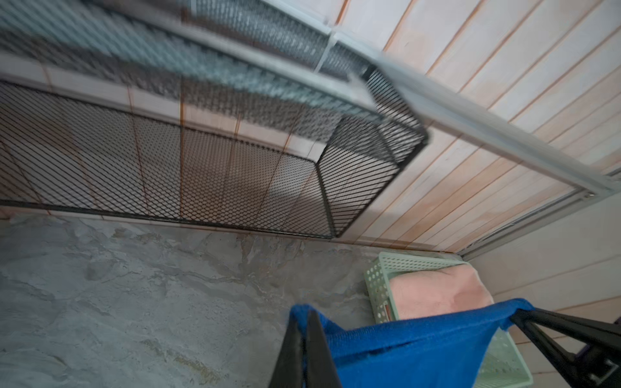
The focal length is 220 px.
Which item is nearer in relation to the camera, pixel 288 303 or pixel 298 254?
pixel 288 303

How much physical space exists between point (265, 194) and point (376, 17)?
0.286 meters

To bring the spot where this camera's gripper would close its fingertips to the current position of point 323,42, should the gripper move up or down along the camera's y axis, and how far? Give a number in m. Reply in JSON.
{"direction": "up", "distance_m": 0.177}

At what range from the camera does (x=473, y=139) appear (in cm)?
38.5

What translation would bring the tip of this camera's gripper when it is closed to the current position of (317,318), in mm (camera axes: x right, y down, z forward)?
(6, -6, -7)

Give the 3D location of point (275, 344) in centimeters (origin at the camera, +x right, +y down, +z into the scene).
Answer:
(-5.1, 23.6, 38.0)

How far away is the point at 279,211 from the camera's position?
449 millimetres

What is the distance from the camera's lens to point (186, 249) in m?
0.408

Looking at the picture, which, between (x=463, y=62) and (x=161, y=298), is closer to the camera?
(x=463, y=62)

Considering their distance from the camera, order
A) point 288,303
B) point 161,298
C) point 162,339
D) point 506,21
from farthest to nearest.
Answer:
point 288,303 > point 161,298 > point 162,339 > point 506,21

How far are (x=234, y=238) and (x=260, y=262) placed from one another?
73 millimetres

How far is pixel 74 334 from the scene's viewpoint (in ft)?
0.955

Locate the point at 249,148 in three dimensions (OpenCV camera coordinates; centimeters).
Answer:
(-8.2, -7.1, 32.3)

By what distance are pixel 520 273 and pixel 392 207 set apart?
51.4 cm

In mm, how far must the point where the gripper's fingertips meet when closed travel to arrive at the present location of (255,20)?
201

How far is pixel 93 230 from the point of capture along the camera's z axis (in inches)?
14.40

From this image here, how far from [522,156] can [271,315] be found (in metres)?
0.514

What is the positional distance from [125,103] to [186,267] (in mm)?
260

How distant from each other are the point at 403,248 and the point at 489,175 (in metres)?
0.308

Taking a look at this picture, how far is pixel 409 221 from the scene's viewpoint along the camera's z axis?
57.0 centimetres

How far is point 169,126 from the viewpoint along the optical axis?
277 mm

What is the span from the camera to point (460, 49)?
266mm

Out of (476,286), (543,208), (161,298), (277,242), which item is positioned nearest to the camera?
(161,298)

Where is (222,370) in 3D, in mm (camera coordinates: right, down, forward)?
(-126, 243, 332)

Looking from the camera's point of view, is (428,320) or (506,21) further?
(506,21)

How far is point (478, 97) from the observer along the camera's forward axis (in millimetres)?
321

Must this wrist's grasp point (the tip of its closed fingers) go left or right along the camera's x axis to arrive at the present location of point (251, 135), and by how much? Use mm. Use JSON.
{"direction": "left", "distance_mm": 74}
